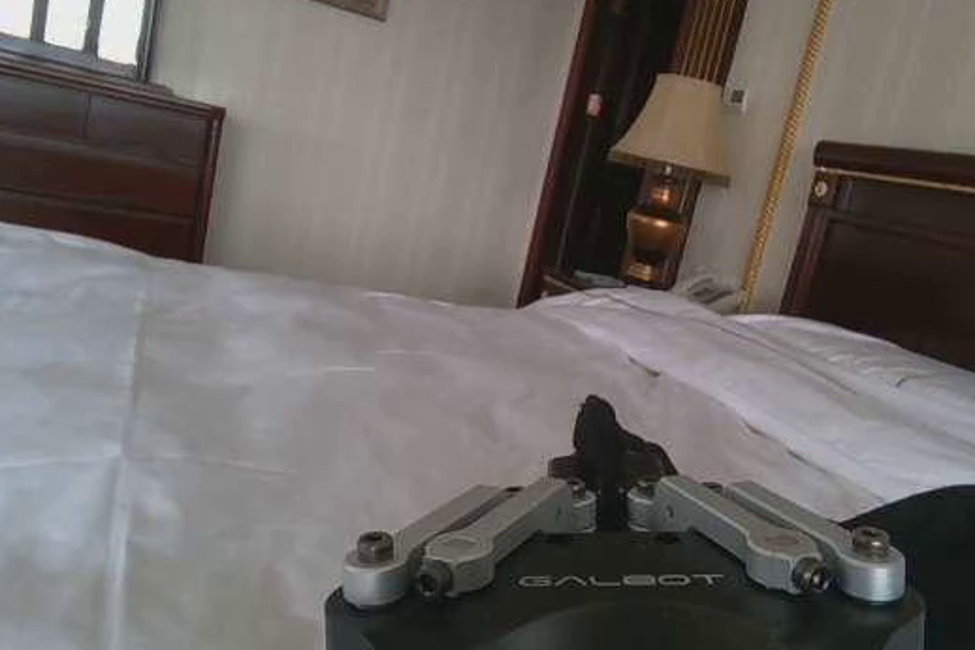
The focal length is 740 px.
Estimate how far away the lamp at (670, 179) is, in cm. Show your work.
True size ≈ 63.4 cm
Endpoints: (661, 74), (677, 256)
Apparent size = √((677 − 661)² + (256 − 74)²) = 183 px
Distance = focal length × true size ÷ apparent size = 740 × 63.4 ÷ 183 = 256.4 cm
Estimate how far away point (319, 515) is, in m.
0.567
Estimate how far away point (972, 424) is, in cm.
109.8
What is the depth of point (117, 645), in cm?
37.8
